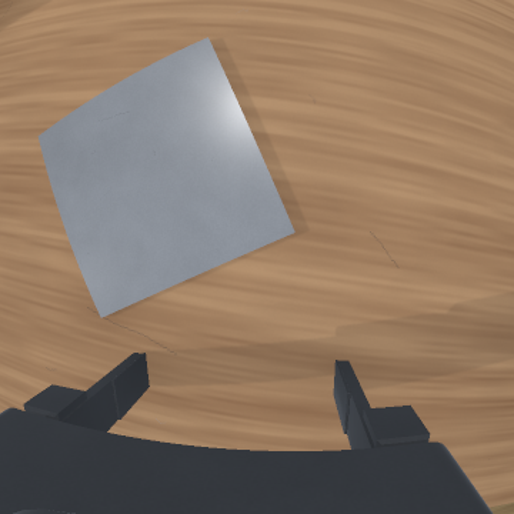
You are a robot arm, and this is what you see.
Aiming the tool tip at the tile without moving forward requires 0.030 metres left and 0.083 metres up.
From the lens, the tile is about 0.130 metres away.
